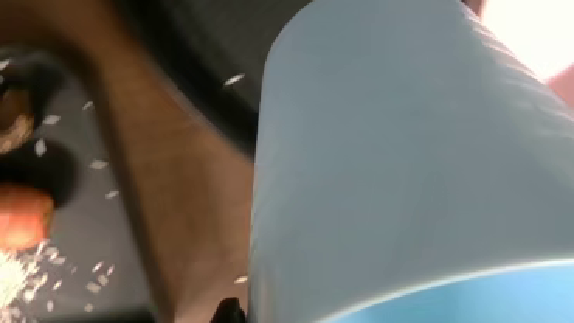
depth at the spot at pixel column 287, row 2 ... 21.4 centimetres.
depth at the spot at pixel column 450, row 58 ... 10.5 centimetres.
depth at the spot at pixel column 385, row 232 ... 7.7 centimetres.
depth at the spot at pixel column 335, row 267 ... 7.7 centimetres.
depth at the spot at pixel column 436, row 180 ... 8.0 centimetres.
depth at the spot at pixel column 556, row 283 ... 12.2 centimetres.
